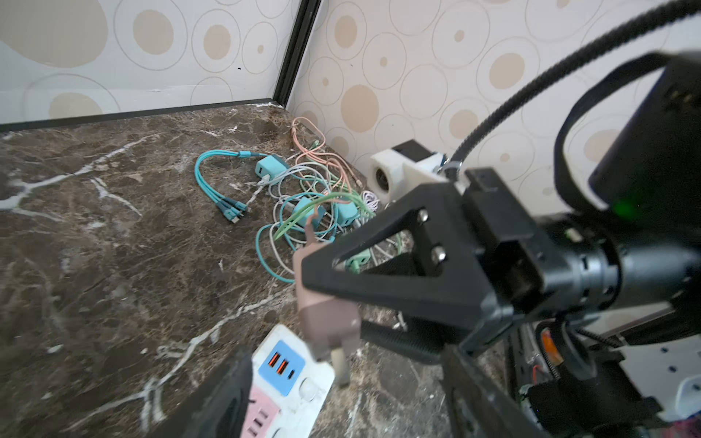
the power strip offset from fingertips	Left by 5.1 centimetres / down by 14.1 centimetres / forward by 7.7 centimetres
